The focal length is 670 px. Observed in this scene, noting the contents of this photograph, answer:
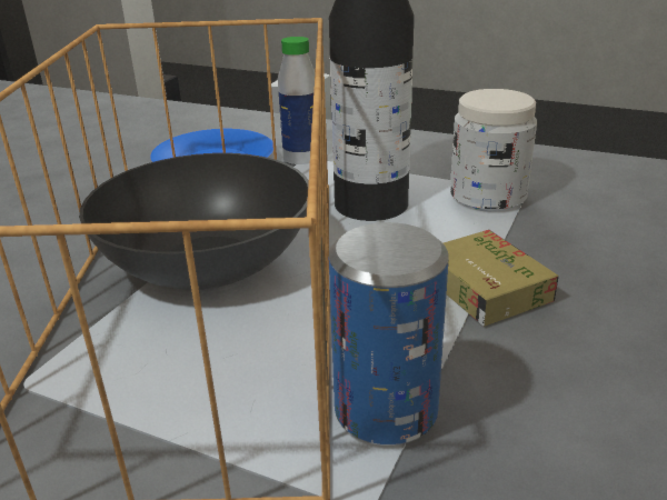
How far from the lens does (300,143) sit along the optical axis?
2.524 ft

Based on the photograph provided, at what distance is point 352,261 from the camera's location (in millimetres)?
354

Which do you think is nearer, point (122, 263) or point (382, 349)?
point (382, 349)

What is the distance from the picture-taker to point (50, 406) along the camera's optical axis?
1.459 feet

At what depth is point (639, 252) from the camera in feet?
1.944

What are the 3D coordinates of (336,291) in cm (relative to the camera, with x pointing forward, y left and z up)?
(36.3, -0.2, -2.3)

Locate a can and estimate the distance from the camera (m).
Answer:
[387,330], 0.355 m

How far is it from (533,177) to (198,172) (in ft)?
1.193

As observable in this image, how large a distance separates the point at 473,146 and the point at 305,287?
21.7 centimetres

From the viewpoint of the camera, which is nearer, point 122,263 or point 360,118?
point 122,263

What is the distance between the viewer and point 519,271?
0.520m

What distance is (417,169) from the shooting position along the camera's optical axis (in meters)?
0.766

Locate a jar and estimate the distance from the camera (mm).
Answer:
(493,149), 626 mm

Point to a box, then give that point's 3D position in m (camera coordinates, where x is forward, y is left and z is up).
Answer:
(496, 278), at (0.513, -0.125, -0.022)

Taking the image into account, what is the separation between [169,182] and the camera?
639 millimetres

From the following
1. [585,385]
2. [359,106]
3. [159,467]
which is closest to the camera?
[159,467]

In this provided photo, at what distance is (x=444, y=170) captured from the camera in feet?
2.496

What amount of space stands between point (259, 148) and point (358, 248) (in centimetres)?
46.5

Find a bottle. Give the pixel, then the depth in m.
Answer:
[296,99], 0.743 m

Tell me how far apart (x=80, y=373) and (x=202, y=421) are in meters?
0.106

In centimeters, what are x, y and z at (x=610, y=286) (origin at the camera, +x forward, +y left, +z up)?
(54.8, -22.9, -3.0)
